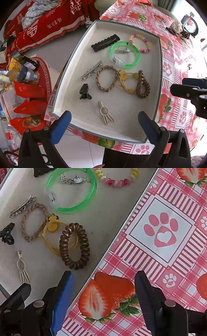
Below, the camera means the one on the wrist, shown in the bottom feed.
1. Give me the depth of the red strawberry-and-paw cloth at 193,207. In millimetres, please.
about 176 mm
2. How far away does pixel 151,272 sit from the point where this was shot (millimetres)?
about 191 mm
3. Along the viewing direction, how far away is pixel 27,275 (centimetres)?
about 22.0 cm
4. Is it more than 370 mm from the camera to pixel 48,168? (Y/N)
N
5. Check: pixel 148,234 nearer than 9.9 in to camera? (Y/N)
Y
